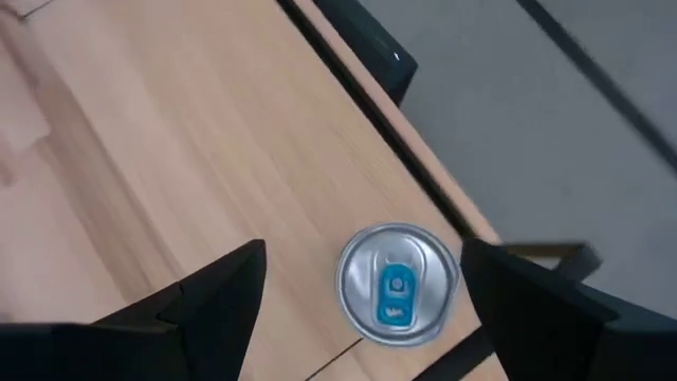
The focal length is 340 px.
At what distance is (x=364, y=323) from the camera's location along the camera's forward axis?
0.487ft

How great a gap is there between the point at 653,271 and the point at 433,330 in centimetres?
139.4

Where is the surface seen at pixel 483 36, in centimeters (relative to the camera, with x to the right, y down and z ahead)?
(54.9, -57.3, 125.3)

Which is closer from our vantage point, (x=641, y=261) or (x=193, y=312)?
(x=193, y=312)

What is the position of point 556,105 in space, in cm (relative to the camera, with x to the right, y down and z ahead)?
(78.8, -30.7, 120.5)

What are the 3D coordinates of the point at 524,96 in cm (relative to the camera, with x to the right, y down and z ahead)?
(67.3, -33.8, 121.0)

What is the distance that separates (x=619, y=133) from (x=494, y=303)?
1.477 metres

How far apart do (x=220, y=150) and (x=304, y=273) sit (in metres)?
0.126

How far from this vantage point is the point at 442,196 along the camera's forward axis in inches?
12.19

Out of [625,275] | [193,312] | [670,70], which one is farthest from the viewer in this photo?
[670,70]

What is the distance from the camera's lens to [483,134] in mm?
1183

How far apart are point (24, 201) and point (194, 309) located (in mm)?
381

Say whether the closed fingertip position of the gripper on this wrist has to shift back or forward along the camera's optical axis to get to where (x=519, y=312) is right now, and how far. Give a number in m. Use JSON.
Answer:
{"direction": "back", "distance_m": 0.031}

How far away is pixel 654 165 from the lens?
1.169 m

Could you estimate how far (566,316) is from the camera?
64 millimetres

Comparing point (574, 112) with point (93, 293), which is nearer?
point (93, 293)

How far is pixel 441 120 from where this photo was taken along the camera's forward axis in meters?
1.191

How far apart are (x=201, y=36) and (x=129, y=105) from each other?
8.9 centimetres

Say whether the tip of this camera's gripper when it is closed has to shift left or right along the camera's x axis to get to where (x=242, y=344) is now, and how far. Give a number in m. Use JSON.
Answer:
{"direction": "left", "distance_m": 0.034}

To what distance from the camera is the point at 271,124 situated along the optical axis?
29.7 centimetres

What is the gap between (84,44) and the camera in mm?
306

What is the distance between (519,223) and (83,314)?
3.858 ft

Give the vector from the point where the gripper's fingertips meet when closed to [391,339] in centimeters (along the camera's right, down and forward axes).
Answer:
(1.4, 4.5, 3.9)

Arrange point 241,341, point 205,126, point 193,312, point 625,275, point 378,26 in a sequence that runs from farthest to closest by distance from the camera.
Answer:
point 625,275, point 378,26, point 205,126, point 241,341, point 193,312

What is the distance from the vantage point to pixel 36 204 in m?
0.327

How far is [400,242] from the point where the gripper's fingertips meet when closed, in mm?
50

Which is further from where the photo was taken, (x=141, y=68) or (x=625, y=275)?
(x=625, y=275)
